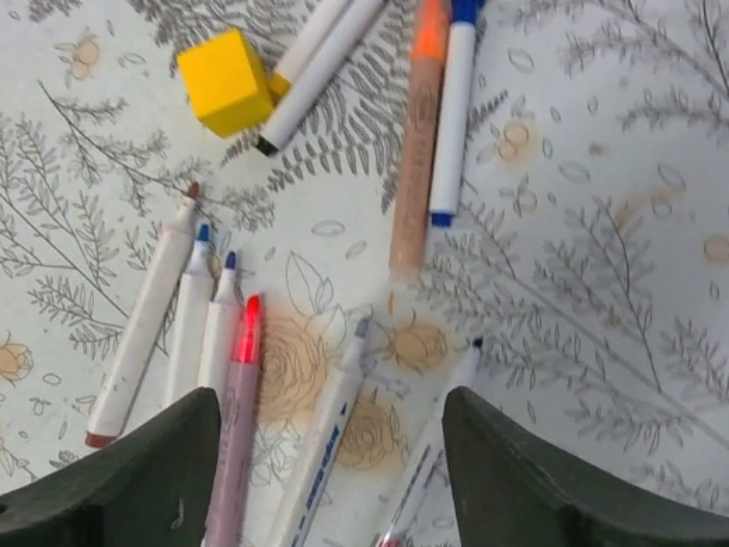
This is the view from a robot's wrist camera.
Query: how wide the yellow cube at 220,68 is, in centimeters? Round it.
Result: Looks like 3 centimeters.
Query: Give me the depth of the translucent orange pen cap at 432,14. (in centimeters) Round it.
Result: 22 centimeters, roughly.
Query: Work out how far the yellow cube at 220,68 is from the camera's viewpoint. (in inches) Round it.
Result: The yellow cube at 220,68 sits about 8 inches away.
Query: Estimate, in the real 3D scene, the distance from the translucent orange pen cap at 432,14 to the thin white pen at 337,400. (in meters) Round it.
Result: Best guess: 0.14 meters.
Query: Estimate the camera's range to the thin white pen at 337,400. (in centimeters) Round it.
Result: I'd say 22 centimeters.
